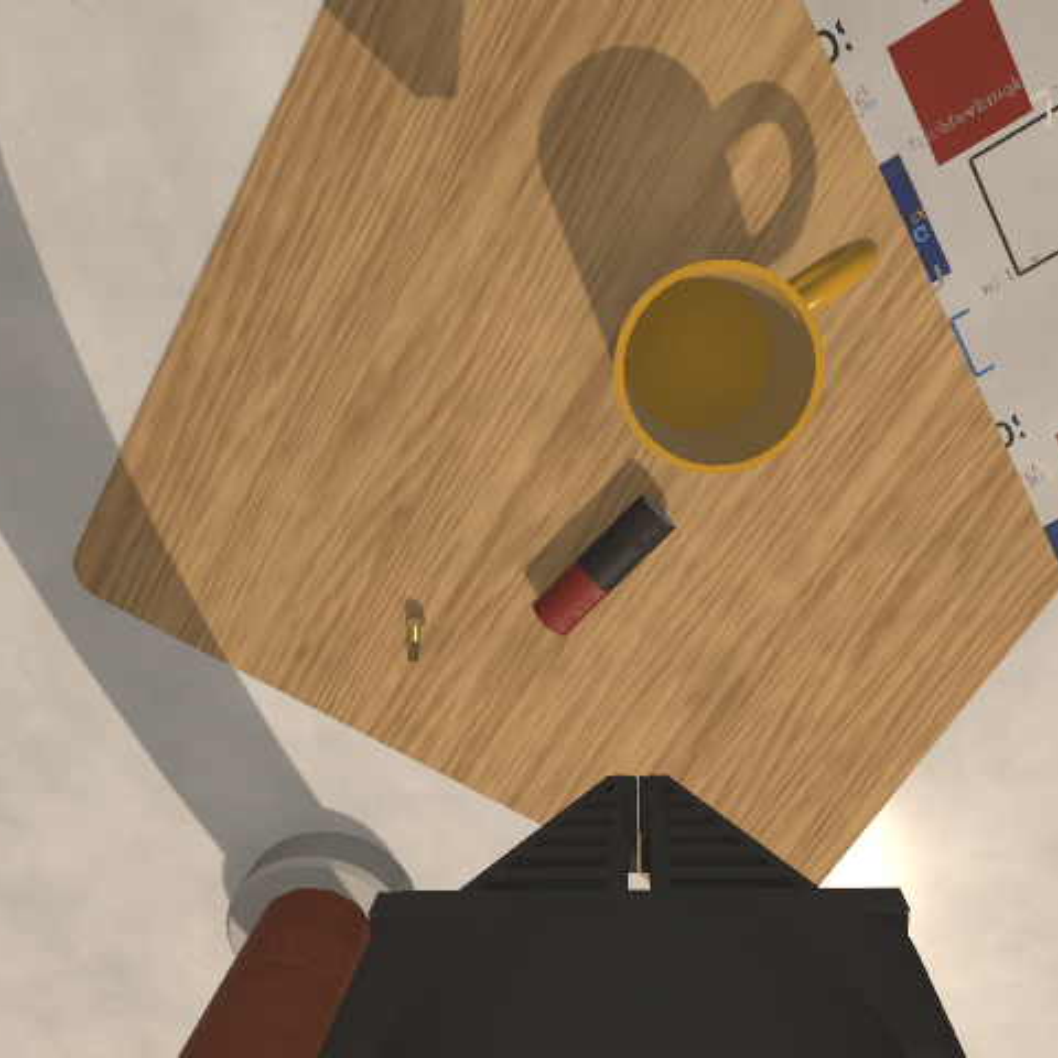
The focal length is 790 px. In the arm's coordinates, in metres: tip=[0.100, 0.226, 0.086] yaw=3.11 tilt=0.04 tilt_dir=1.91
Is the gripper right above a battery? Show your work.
Battery: at (602, 565)
Going straight down, the gripper lands at: (630, 560)
Gap right in the image ≈ -0.012 m
Gap up in the image ≈ -0.001 m
Image right, in the arm's axes = (cos(yaw), sin(yaw)) = (cos(3.11), sin(3.11)) = (-1.000, 0.032)
Image up, in the arm's axes = (-sin(yaw), cos(yaw)) = (-0.032, -1.000)
Move = gap right × image right + gap up × image up = -0.012 × (-1.000, 0.032) + (-0.001) × (-0.032, -1.000) = (0.012, 0.001) m
Target = tip + move = (0.100, 0.226) + (0.012, 0.001) = (0.112, 0.227) m
Length of the move = √(0.012² + 0.001²) = 0.012 m
Lined up (within 0.02 m)? 0.012 < 0.02, so yes
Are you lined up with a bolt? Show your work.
Bolt: at (415, 633)
Going straight down, the gripper lands at: (630, 560)
Gap right in the image ≈ -0.098 m
Gap up in the image ≈ -0.038 m
Image right, in the arm's axes = (cos(yaw), sin(yaw)) = (cos(3.11), sin(3.11)) = (-1.000, 0.032)
Image up, in the arm's axes = (-sin(yaw), cos(yaw)) = (-0.032, -1.000)
Move = gap right × image right + gap up × image up = -0.098 × (-1.000, 0.032) + (-0.038) × (-0.032, -1.000) = (0.099, 0.035) m
Target = tip + move = (0.100, 0.226) + (0.099, 0.035) = (0.199, 0.261) m
Length of the move = √(0.099² + 0.035²) = 0.105 m
Lined up (within 0.02 m)? 0.105 ≥ 0.02, so no
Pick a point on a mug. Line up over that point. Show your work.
Mug: at (728, 358)
Going straight down, the gripper lands at: (630, 560)
Gap right in the image ≈ 0.043 m
Gap up in the image ≈ 0.083 m
Image right, in the arm's axes = (cos(yaw), sin(yaw)) = (cos(3.11), sin(3.11)) = (-1.000, 0.032)
Image up, in the arm's axes = (-sin(yaw), cos(yaw)) = (-0.032, -1.000)
Move = gap right × image right + gap up × image up = 0.043 × (-1.000, 0.032) + 0.083 × (-0.032, -1.000) = (-0.046, -0.082) m
Target = tip + move = (0.100, 0.226) + (-0.046, -0.082) = (0.054, 0.144) m
Length of the move = √((-0.046)² + (-0.082)²) = 0.094 m
Lined up to begin with (within 0.02 m)? 0.094 ≥ 0.02, so no
